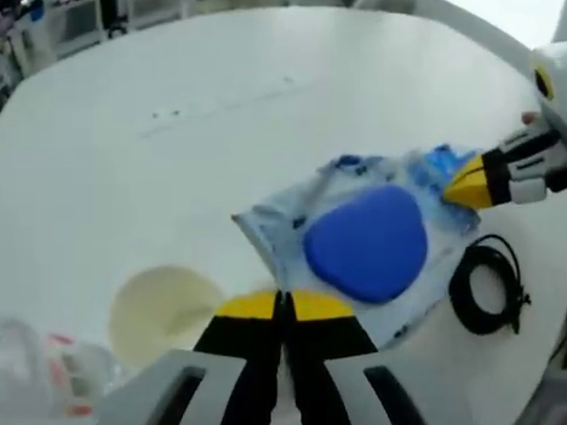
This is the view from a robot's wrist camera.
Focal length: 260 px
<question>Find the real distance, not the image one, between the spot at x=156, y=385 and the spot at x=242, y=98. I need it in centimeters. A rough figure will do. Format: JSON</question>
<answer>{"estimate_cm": 37}</answer>
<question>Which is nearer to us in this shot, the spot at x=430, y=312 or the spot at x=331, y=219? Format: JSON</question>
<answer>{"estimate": "spot at x=331, y=219"}</answer>
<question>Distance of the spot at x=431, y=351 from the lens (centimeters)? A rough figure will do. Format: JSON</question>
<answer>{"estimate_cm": 18}</answer>
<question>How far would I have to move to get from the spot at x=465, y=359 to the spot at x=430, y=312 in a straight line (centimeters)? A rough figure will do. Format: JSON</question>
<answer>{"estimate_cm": 7}</answer>
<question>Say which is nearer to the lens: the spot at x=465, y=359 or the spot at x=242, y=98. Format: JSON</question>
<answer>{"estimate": "spot at x=465, y=359"}</answer>
